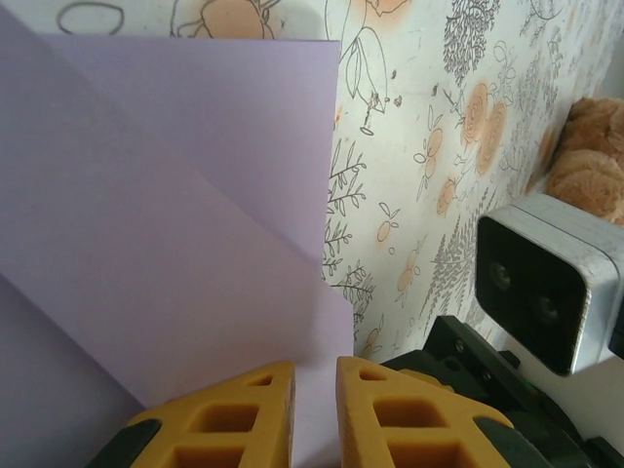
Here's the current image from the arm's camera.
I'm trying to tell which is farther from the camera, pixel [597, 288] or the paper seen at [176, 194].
pixel [597, 288]

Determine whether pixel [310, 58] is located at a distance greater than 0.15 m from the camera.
no

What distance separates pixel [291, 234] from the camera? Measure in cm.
about 8.4 cm

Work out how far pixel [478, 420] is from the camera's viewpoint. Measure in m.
about 0.062 m

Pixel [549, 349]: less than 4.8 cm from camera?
no

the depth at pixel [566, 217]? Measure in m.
about 0.113 m

